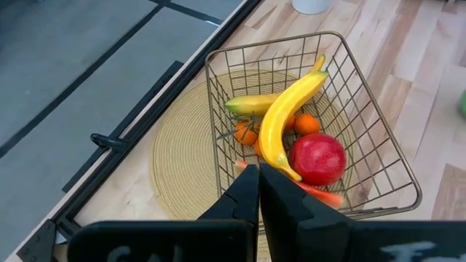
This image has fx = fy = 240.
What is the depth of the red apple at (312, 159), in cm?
33.9
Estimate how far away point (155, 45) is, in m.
1.796
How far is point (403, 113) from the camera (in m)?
0.434
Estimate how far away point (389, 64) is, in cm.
48.9
